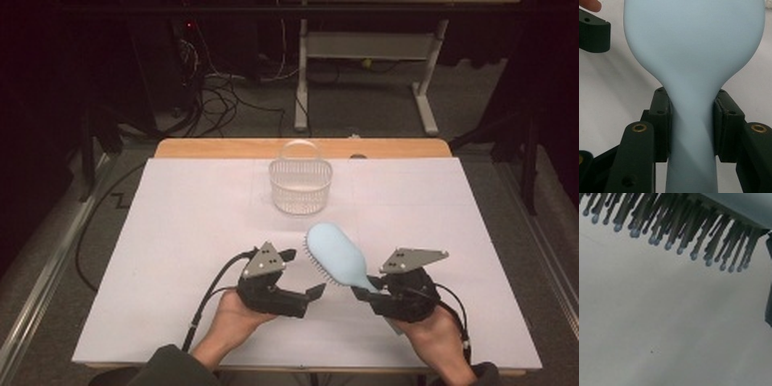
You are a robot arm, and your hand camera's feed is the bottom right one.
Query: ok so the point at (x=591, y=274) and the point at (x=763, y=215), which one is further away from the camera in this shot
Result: The point at (x=591, y=274)
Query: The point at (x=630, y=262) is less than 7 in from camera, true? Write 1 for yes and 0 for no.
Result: 0
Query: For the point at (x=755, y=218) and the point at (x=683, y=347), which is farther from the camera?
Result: The point at (x=683, y=347)
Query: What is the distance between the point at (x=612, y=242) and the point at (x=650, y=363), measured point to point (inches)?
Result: 4.6 in
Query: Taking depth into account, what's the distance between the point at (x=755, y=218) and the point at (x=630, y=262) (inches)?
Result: 5.8 in
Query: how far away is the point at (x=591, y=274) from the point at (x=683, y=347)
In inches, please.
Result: 3.4 in
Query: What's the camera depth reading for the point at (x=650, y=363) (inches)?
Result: 7.5 in
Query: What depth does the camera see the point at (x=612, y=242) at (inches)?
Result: 10.2 in
